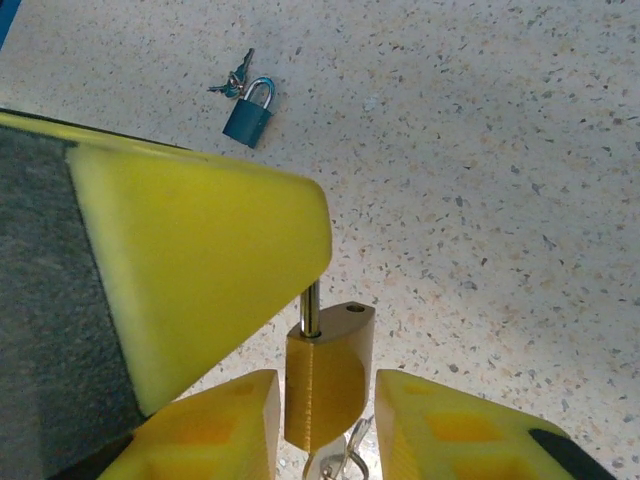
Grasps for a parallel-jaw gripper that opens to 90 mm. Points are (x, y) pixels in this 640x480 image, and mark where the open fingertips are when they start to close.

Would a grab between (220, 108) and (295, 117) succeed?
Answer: Yes

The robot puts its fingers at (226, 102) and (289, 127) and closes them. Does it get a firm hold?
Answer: Yes

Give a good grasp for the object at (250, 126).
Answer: [[221, 106], [290, 133]]

